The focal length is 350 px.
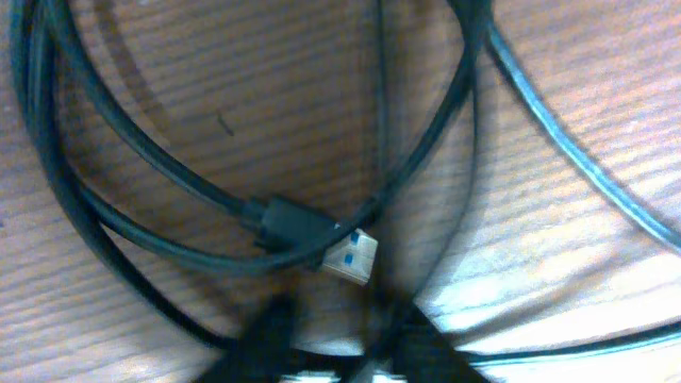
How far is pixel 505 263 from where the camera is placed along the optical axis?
0.099 meters

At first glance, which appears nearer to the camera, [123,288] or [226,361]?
[226,361]

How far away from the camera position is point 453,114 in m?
0.092

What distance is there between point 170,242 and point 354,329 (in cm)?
5.6

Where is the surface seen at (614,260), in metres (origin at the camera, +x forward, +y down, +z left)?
(0.101, 0.020, -0.080)

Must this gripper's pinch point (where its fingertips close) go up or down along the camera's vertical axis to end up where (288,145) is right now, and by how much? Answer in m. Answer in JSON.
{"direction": "up", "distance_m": 0.046}

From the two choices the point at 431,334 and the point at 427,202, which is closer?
the point at 431,334

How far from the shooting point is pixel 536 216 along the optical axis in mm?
98

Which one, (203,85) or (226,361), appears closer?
(226,361)

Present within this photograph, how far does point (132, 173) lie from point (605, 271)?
0.448 ft

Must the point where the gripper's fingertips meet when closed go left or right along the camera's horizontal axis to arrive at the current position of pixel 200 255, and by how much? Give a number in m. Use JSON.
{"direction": "left", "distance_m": 0.037}

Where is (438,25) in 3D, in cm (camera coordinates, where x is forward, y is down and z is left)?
(8.9, -4.3, -2.5)

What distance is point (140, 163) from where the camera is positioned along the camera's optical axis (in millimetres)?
89

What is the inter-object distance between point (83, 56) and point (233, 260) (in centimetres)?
6.3

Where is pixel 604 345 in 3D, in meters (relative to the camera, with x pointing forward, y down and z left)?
(0.105, 0.047, -0.080)

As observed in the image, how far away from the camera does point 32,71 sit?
0.274 feet

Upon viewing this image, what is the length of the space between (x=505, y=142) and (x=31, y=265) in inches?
5.20

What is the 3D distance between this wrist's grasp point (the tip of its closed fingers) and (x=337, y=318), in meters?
0.004

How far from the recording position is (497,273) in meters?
0.099

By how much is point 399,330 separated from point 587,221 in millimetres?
63

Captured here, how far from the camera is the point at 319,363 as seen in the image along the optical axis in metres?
0.099

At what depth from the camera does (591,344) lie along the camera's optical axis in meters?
0.105

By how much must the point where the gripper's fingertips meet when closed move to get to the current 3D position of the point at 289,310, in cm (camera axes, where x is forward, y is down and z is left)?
(0.2, 0.0, 1.4)

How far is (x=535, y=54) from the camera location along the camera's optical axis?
9.2 centimetres
